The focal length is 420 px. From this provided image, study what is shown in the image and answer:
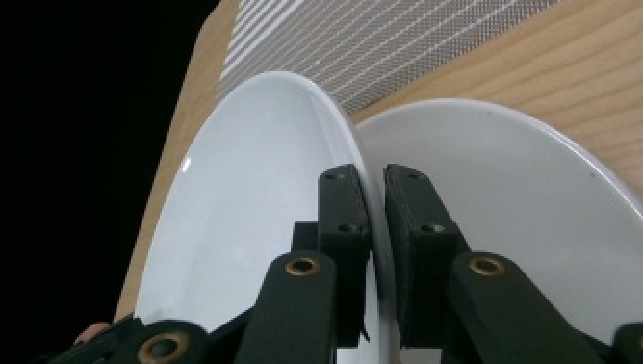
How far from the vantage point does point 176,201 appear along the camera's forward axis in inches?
9.56

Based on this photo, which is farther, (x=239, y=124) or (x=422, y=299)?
(x=239, y=124)

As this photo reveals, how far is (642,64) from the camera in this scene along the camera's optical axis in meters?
0.125

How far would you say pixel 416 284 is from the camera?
0.077 m

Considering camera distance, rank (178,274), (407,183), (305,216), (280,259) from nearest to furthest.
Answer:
(280,259) < (407,183) < (305,216) < (178,274)

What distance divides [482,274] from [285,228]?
0.458 feet

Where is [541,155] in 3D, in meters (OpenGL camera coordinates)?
(0.064, 0.008, -0.119)

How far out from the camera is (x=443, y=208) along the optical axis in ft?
0.276

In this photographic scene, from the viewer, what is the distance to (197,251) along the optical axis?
24.0 cm

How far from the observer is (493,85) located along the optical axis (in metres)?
0.168

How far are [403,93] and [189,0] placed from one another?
4.571 feet

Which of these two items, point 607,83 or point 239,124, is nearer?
point 607,83

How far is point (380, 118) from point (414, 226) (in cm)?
10.7

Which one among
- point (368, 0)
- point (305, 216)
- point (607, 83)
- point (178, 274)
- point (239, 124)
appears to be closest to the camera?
point (607, 83)

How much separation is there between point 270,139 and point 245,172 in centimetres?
2.7

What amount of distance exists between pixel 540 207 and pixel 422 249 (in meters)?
0.067

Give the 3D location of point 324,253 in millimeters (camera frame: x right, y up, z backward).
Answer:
(1, -13, -79)

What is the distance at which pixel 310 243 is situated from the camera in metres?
0.089

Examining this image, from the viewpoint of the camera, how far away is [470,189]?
0.147 metres

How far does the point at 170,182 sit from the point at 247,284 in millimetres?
341

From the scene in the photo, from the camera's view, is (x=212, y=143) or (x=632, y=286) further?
(x=212, y=143)

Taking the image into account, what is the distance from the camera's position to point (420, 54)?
211 millimetres

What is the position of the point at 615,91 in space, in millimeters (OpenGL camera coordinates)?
(93, 29, -129)
